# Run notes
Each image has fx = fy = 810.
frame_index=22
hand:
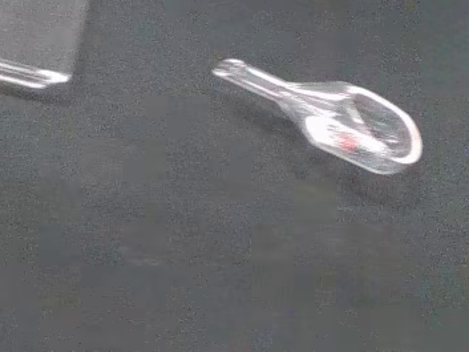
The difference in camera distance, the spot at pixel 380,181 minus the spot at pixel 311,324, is 5.7 centimeters.
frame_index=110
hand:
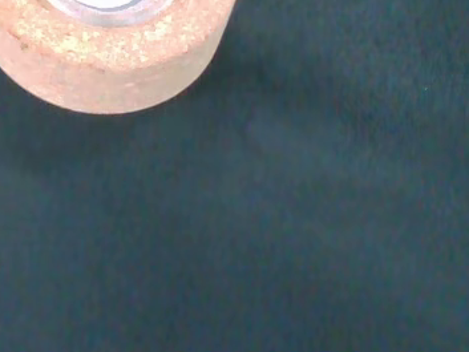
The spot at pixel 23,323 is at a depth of 21.4 centimeters.
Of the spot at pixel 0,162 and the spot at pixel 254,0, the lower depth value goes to the spot at pixel 0,162.
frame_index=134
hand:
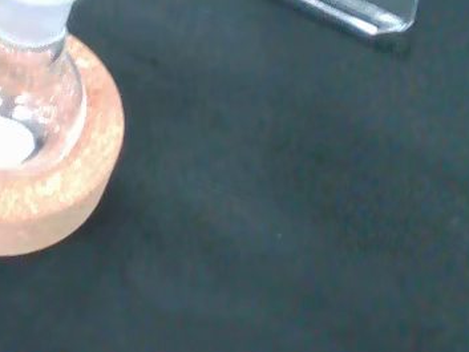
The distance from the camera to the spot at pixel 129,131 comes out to 30.7 centimeters.
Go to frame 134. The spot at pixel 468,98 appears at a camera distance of 37.5 centimeters.
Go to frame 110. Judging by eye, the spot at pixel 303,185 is 24.7 centimeters from the camera.
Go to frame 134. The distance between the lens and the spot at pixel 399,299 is 31.4 centimeters.
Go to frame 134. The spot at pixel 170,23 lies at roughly 33.8 centimeters from the camera.
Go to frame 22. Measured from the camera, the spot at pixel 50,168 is 36.6 centimeters away.
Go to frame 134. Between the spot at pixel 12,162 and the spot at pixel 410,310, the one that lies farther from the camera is the spot at pixel 410,310.
